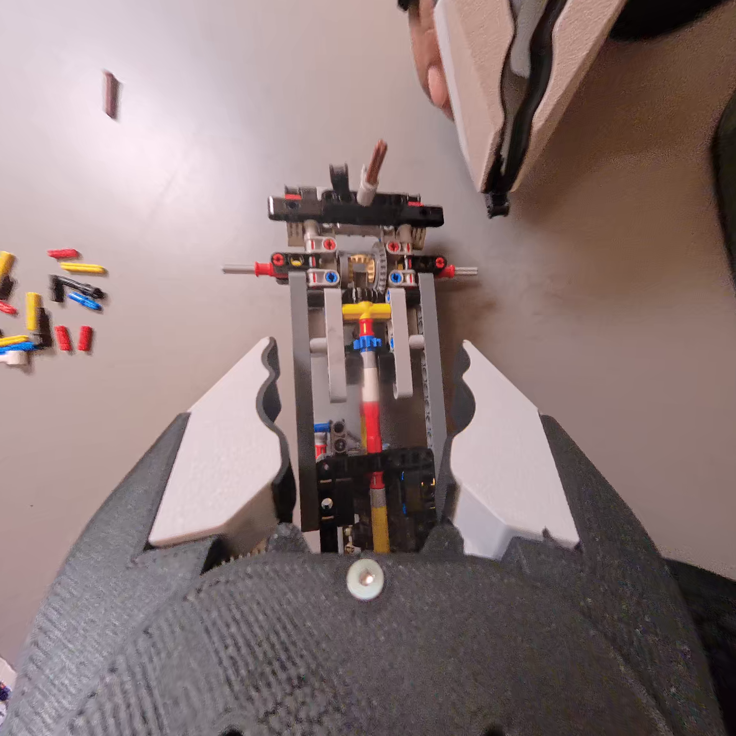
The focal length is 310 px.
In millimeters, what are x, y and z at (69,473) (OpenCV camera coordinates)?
(-187, 66, 194)

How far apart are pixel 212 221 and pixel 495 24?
16.9 cm

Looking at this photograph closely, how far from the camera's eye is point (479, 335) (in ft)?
0.642

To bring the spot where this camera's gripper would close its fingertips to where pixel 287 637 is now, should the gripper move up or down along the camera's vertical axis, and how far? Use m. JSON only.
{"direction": "down", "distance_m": 0.053}

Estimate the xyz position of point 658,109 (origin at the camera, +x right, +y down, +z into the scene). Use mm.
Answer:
(183, -164, 195)

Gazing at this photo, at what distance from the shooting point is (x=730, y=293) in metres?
0.196

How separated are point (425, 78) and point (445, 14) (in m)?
0.040

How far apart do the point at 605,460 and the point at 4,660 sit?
396 millimetres

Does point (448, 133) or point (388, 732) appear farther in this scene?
point (448, 133)

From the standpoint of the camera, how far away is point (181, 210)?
19.4 centimetres

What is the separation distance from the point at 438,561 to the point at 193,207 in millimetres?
230

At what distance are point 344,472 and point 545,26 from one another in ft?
0.610

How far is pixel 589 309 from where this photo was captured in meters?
0.196

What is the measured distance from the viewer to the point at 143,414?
19.4 centimetres

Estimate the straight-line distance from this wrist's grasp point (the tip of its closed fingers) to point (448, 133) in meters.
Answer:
0.149

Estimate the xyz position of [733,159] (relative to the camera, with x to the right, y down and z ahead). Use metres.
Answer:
(0.212, -0.121, 0.179)

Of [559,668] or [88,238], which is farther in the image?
[88,238]

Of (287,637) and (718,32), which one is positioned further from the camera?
(718,32)

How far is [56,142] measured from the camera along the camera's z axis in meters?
0.193

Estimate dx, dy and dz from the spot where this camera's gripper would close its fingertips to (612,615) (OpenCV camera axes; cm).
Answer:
(3.9, 5.4, -10.3)

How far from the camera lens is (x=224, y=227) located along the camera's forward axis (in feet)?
0.638

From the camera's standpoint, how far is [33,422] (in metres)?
0.193

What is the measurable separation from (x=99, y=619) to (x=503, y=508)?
0.241 ft

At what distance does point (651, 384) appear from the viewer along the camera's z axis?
0.195m

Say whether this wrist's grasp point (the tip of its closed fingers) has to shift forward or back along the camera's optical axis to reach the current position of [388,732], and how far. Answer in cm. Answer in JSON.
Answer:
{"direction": "back", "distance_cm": 11.6}
